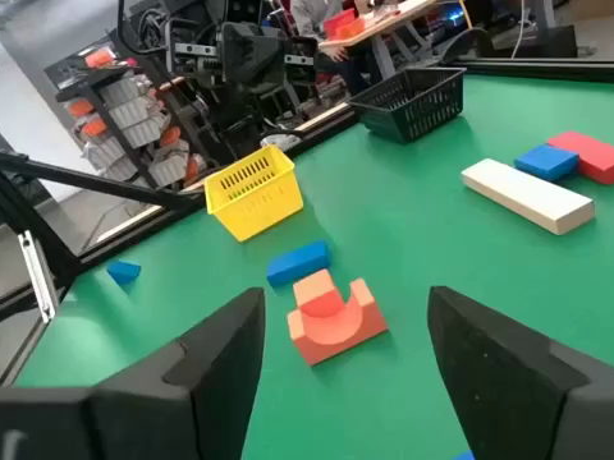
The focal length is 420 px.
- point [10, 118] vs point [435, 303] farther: point [10, 118]
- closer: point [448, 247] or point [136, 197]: point [448, 247]
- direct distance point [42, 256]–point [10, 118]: 4.66 metres
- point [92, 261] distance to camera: 0.69 metres
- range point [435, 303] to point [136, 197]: 0.65 metres
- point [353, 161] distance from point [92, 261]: 0.47 metres
